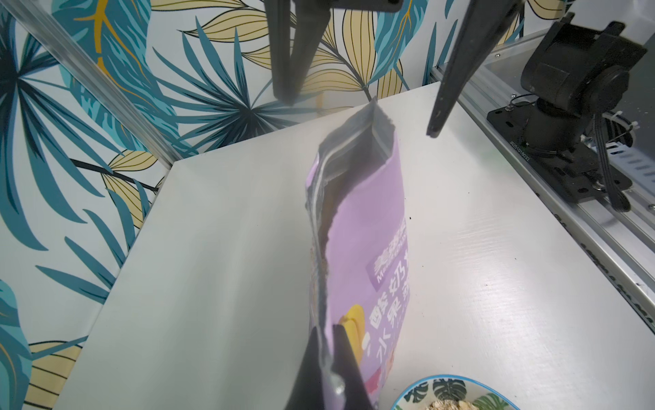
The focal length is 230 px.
required lateral move for the bowl at <442, 386>	Right
EE vertical move in image to aim at the bowl at <442, 386>	Down
the bowl at <442, 386> camera depth	19.2 cm
